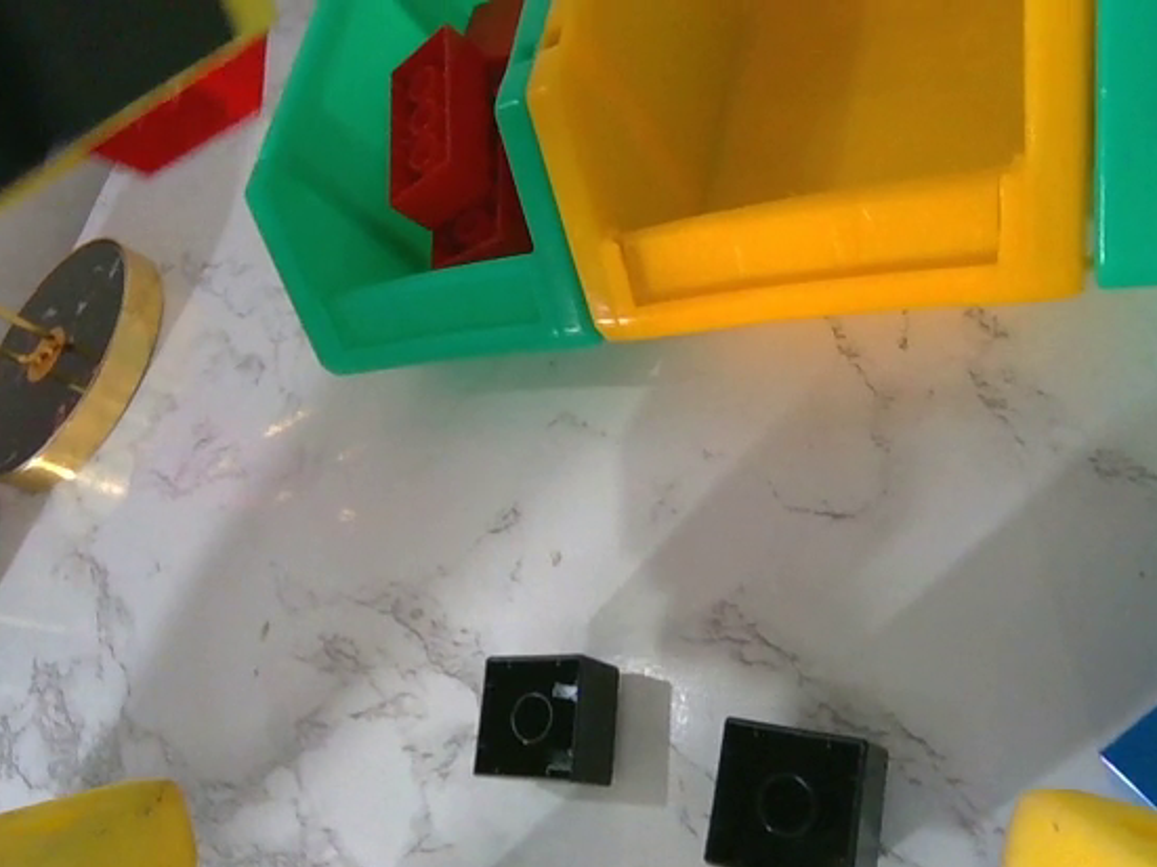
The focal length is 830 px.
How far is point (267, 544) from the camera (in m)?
0.334
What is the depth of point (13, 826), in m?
0.078
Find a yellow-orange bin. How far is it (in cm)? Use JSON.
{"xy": [759, 158], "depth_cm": 25.7}
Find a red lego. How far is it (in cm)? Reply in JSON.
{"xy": [442, 124], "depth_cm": 28.6}
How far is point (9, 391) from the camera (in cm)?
48.2
